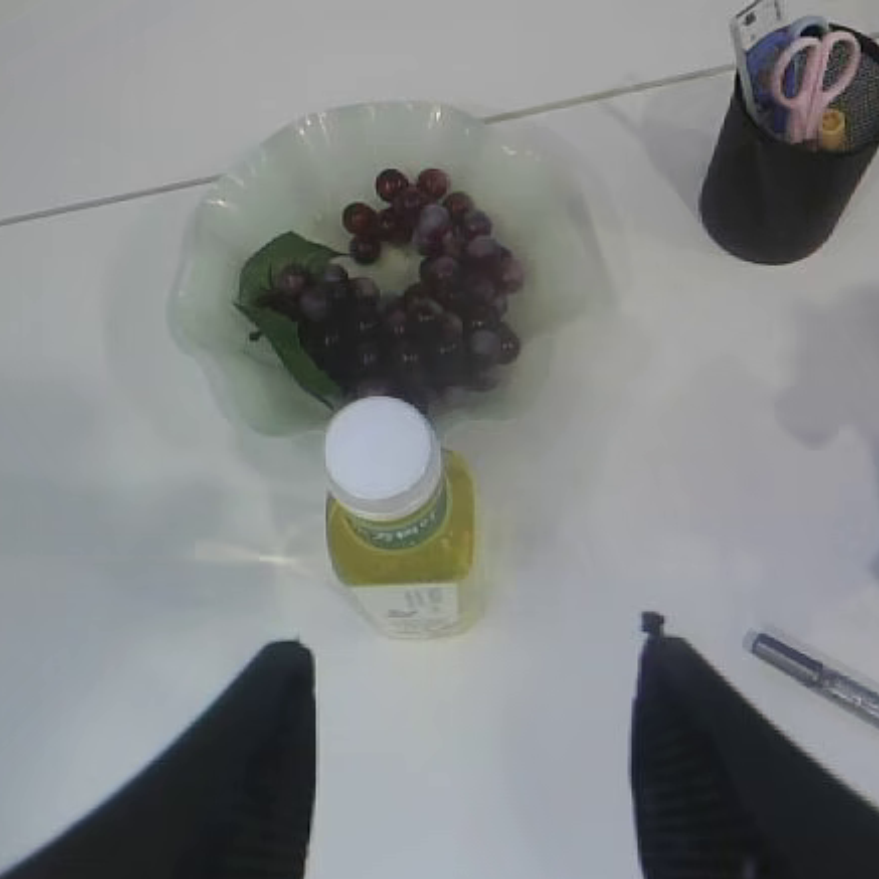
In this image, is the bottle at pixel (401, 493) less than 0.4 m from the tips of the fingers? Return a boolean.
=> True
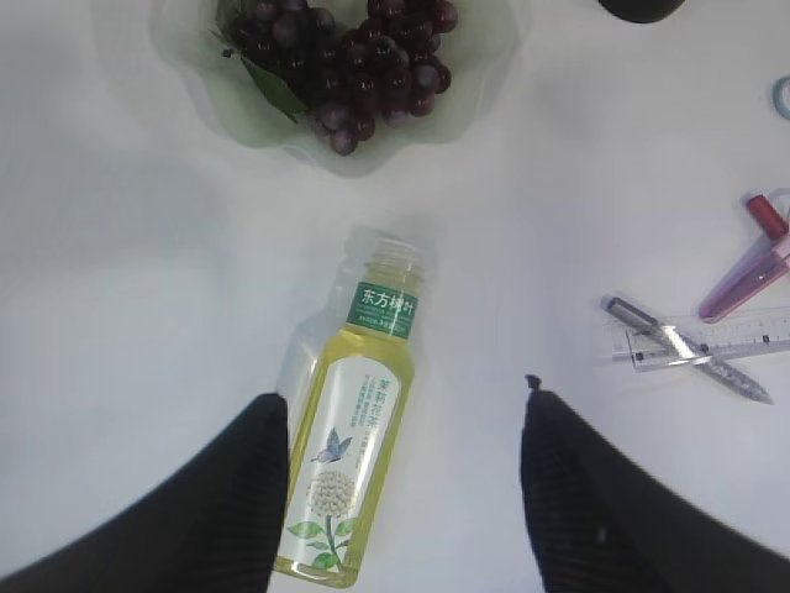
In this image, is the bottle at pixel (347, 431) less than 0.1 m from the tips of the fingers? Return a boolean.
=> False
